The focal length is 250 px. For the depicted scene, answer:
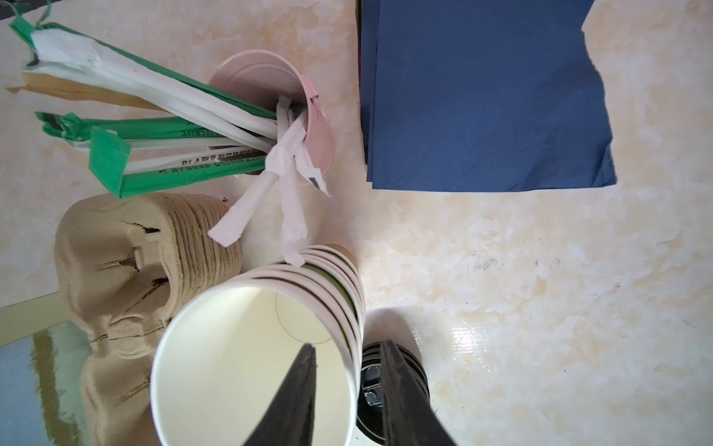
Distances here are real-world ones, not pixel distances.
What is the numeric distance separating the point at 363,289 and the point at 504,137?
212mm

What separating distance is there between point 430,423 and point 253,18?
1.346 feet

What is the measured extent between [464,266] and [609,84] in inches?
9.72

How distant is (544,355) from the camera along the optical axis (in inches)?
11.45

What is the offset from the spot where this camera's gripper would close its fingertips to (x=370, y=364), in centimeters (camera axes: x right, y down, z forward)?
(2.4, 10.1, 17.5)

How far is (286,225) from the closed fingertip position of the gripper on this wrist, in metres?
0.06

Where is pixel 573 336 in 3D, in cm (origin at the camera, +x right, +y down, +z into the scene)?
(26.0, 13.1, 28.7)

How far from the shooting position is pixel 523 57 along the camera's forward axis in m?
0.24

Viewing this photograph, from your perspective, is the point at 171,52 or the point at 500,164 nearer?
the point at 500,164

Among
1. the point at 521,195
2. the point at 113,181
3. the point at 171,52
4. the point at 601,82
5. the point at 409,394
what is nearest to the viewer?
the point at 409,394

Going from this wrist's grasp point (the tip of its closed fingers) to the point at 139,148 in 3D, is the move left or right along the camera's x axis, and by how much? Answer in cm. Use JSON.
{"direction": "left", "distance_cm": 13.1}

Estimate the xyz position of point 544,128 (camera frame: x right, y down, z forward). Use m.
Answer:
(0.181, -0.073, 0.228)

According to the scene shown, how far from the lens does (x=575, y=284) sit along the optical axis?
0.28 meters

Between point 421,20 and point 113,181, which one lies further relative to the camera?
point 421,20

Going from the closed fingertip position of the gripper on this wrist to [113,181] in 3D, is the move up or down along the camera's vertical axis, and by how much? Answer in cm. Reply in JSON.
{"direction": "up", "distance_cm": 6.7}

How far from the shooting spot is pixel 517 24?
23.9 cm

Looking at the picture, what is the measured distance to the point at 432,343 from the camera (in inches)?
12.02

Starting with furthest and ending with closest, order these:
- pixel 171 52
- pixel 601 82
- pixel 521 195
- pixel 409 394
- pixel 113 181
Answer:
1. pixel 171 52
2. pixel 521 195
3. pixel 601 82
4. pixel 113 181
5. pixel 409 394

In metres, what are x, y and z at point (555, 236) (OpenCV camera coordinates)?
(0.239, 0.024, 0.287)

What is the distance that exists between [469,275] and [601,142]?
0.17 meters

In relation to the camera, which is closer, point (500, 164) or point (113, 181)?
point (113, 181)

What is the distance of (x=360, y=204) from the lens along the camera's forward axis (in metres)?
0.31

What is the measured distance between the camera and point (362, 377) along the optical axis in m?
0.29

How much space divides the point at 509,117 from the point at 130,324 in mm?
370

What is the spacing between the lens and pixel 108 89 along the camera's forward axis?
14.9cm

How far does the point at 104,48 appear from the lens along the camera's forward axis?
13.7cm

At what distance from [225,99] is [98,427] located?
0.909 ft
